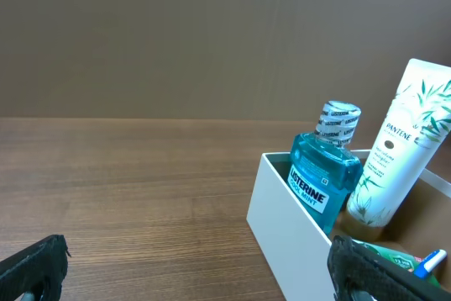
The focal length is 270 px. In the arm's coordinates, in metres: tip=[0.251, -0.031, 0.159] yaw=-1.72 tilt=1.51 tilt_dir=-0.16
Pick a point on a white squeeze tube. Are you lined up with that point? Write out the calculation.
White squeeze tube: at (429, 103)
Spot straight below the gripper: below the picture
Error right in the picture ≈ 0.226 m
Error up in the picture ≈ 0.186 m
Picture right, in the arm's axes = (cos(yaw), sin(yaw)) = (cos(-1.72), sin(-1.72)) = (-0.149, -0.989)
Picture up, in the arm's axes = (-sin(yaw), cos(yaw)) = (0.989, -0.149)
Move = error right × picture right + error up × picture up = 0.226 × (-0.149, -0.989) + 0.186 × (0.989, -0.149) = (0.150, -0.251) m
Goal = tip + move = (0.251, -0.031) + (0.150, -0.251) = (0.401, -0.282) m
Length of the move = √(0.150² + (-0.251)²) = 0.292 m
Lined up (within 0.02 m)? 0.292 ≥ 0.02, so no
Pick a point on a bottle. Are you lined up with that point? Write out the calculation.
Bottle: at (325, 173)
Spot straight below the gripper: below the picture
Error right in the picture ≈ 0.125 m
Error up in the picture ≈ 0.146 m
Picture right, in the arm's axes = (cos(yaw), sin(yaw)) = (cos(-1.72), sin(-1.72)) = (-0.149, -0.989)
Picture up, in the arm's axes = (-sin(yaw), cos(yaw)) = (0.989, -0.149)
Move = error right × picture right + error up × picture up = 0.125 × (-0.149, -0.989) + 0.146 × (0.989, -0.149) = (0.126, -0.145) m
Goal = tip + move = (0.251, -0.031) + (0.126, -0.145) = (0.377, -0.176) m
Length of the move = √(0.126² + (-0.145)²) = 0.192 m
Lined up (within 0.02 m)? 0.192 ≥ 0.02, so no
